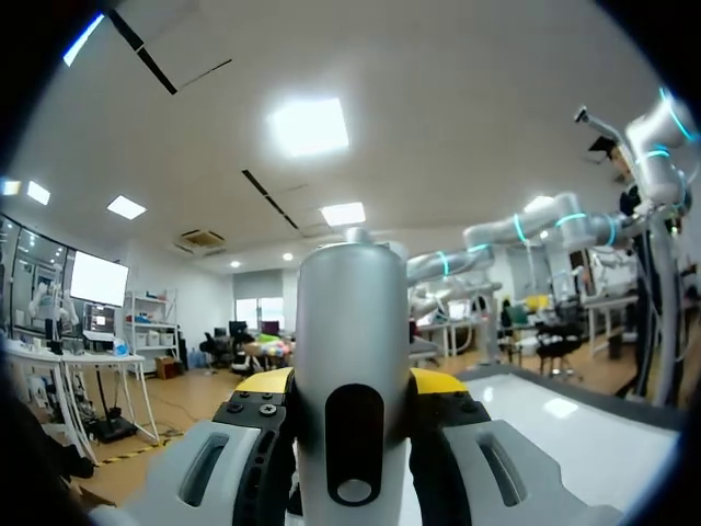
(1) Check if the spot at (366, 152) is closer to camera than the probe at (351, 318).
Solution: No.
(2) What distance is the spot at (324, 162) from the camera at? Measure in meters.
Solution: 2.283 meters.
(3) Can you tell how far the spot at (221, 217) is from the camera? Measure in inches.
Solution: 119.1 inches.
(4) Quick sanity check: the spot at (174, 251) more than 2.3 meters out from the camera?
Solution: Yes.
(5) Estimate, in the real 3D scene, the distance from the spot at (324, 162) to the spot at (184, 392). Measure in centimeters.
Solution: 356.9 centimeters.
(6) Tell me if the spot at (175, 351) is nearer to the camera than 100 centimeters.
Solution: No.
